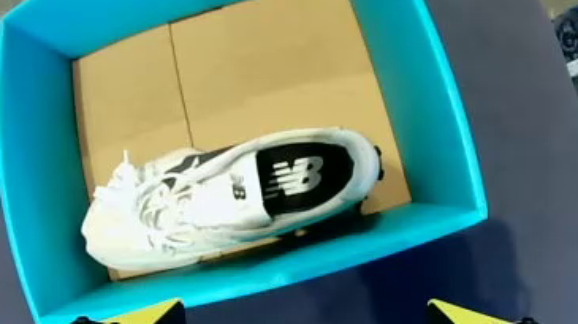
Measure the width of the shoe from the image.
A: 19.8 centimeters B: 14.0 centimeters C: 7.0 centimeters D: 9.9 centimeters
C
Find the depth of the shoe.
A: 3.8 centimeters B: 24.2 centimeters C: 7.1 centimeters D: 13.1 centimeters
B
